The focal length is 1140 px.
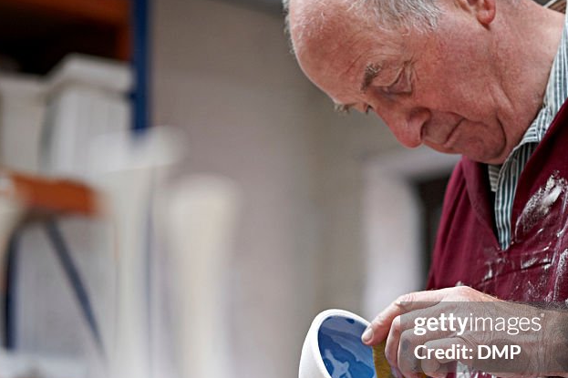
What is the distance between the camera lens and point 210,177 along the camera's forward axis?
386 centimetres

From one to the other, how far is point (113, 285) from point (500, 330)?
24.5 inches

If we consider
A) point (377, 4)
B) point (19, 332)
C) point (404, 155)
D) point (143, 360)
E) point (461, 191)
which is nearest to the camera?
point (143, 360)

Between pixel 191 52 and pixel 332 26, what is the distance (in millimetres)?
2485

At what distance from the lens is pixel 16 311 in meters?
2.87

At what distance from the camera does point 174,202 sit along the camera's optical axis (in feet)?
2.08

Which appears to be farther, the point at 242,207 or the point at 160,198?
the point at 242,207

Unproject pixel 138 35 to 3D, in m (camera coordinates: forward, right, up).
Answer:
(3.15, -0.40, 0.42)

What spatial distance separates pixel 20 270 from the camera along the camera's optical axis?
9.51 feet

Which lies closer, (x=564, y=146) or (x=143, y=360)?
(x=143, y=360)

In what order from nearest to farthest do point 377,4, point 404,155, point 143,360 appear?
point 143,360, point 377,4, point 404,155

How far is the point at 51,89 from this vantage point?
2977 millimetres

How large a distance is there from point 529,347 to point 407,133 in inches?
18.9

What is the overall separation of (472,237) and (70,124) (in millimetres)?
1539

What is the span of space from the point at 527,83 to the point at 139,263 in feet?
3.35

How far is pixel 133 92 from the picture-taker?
122 inches

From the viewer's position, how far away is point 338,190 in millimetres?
4054

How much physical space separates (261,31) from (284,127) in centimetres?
35

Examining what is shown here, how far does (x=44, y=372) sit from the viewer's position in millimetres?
2772

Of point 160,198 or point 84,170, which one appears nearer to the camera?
point 160,198

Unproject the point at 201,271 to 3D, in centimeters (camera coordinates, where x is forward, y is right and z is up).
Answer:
(63, -5, -5)

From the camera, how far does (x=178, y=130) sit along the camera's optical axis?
3820mm

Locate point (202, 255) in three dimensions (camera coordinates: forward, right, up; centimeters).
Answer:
(64, -5, -4)
